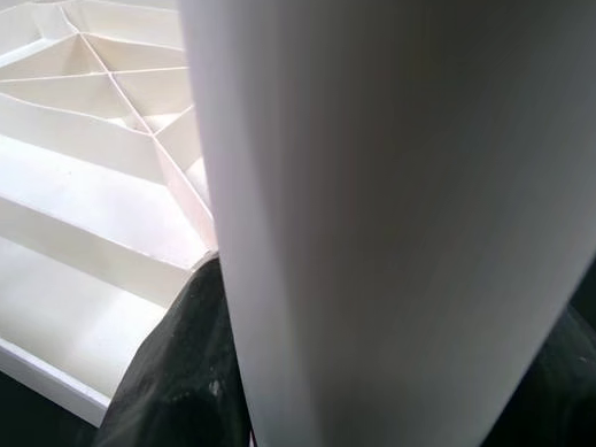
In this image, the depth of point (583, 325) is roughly 65mm.
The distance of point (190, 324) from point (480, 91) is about 47mm.
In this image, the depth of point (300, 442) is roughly 63mm.
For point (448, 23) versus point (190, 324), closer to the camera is point (448, 23).
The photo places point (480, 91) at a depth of 43mm.
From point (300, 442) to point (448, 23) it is 54mm.
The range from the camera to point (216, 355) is 61mm.
